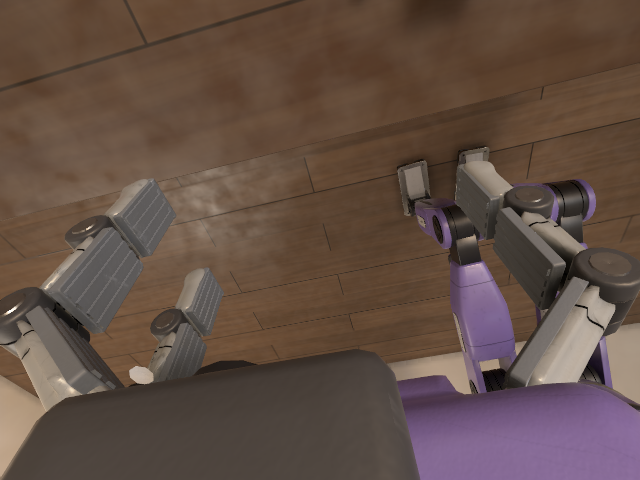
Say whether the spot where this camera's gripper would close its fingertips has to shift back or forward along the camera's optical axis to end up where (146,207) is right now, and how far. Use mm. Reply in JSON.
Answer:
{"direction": "back", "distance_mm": 24}

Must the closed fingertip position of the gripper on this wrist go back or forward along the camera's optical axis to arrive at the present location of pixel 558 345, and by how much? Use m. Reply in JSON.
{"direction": "back", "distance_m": 0.082}

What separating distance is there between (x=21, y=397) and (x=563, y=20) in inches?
108.08

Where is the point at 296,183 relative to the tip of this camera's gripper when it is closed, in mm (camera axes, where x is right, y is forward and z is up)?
(-83, 980, 188)

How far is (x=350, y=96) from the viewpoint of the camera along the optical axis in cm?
25.5

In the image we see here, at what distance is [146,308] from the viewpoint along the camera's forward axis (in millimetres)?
1504

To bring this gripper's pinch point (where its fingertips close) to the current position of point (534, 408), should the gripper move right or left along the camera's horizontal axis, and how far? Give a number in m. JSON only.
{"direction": "right", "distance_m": 0.026}

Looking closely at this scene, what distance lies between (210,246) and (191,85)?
1.110 metres

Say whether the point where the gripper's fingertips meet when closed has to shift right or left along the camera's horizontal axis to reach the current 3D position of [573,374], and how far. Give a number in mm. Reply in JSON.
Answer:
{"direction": "right", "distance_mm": 57}

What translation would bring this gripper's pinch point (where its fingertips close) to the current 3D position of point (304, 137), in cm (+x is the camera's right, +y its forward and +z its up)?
(-1.3, 12.1, 7.5)

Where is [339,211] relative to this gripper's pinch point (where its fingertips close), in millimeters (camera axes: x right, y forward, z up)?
(74, 1058, 95)

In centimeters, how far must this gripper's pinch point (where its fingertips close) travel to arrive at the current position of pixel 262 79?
15.0

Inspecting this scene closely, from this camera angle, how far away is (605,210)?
1.254 metres

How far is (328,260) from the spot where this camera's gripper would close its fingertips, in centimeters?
121.2

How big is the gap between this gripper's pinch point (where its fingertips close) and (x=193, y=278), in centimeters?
7.2

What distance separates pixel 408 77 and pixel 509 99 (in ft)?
3.110

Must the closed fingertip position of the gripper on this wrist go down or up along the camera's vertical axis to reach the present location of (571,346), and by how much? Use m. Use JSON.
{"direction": "down", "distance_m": 0.037}

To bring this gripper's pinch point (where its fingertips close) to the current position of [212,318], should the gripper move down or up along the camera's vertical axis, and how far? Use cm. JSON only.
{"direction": "down", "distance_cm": 5.2}

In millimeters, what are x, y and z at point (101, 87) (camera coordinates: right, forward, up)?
(-167, 245, 116)

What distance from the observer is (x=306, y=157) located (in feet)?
3.529
